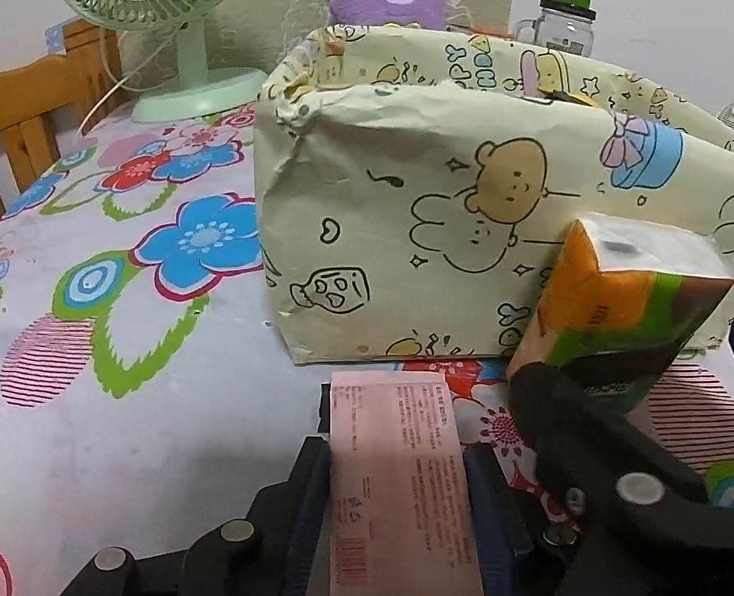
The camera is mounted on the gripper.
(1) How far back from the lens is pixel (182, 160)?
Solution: ~307 millimeters
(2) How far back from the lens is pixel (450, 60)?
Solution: ~209 millimeters
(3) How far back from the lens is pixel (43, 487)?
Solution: ~111 millimeters
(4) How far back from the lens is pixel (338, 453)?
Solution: ~115 millimeters
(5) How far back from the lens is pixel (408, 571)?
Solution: ~91 millimeters
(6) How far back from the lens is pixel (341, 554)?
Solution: ~96 millimeters
